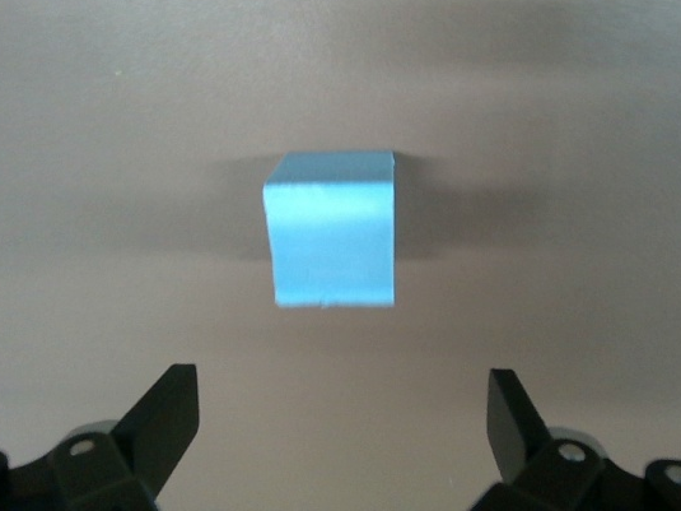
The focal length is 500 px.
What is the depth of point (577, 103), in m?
0.257
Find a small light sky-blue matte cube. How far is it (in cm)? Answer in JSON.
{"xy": [326, 199], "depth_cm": 22.1}
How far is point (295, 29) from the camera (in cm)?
24.7
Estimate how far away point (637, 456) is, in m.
0.344
